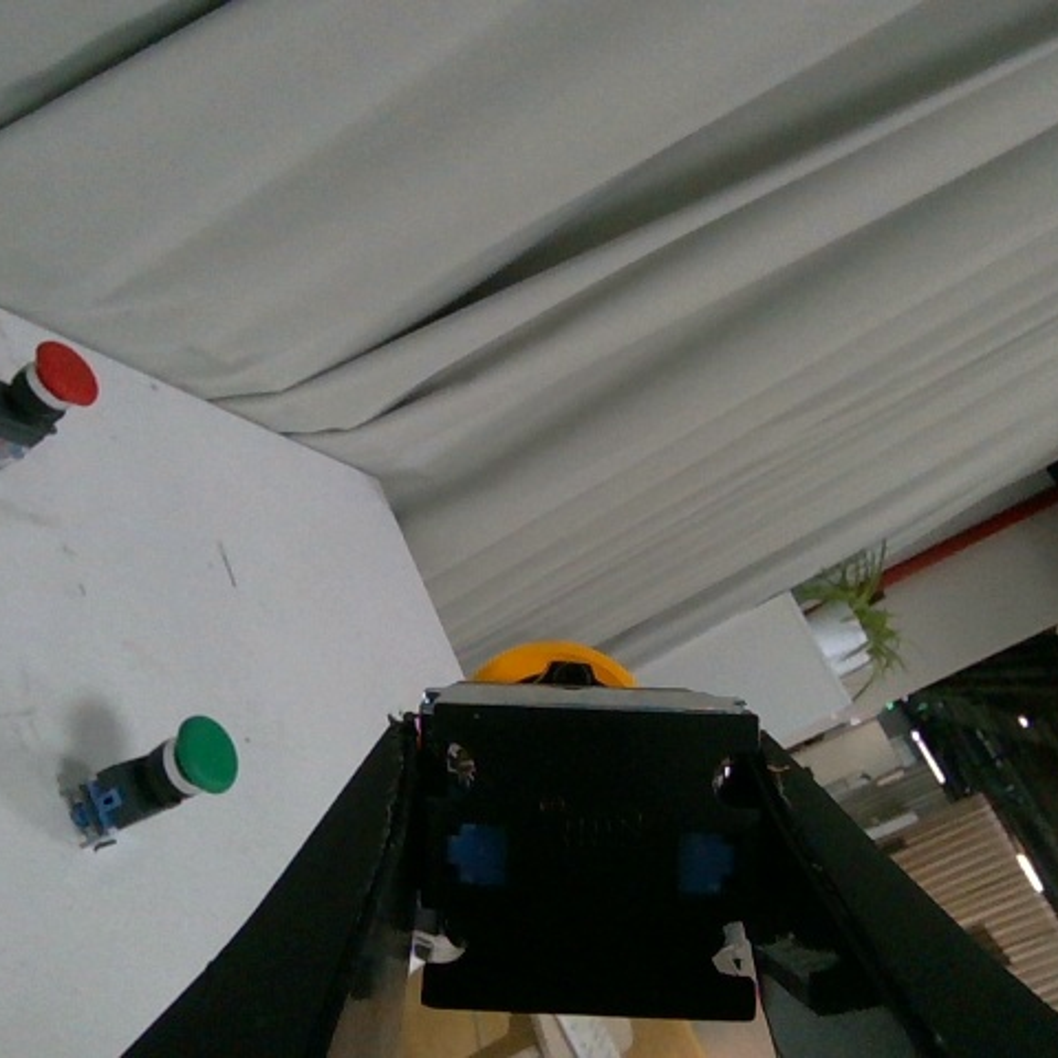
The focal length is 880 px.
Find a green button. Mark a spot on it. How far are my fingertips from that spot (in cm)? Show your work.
Where the fingertips would meet: at (566, 726), depth ~ 10.2 cm
Green button: at (206, 754), depth ~ 40.9 cm
Ahead = object depth - fingertip depth = 40.9 - 10.2 = 30.7 cm
Right of the fingertips ~ -14.1 cm
Down from the fingertips ~ 7.9 cm
Straight-line distance = sqrt(ahead**2 + right**2 + down**2) = sqrt(30.7**2 + (-14.1)**2 + 7.9**2) = 34.7 cm
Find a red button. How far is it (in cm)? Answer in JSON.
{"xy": [62, 373], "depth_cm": 45.0}
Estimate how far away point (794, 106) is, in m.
0.642
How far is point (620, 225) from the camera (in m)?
0.700
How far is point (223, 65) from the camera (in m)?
0.425
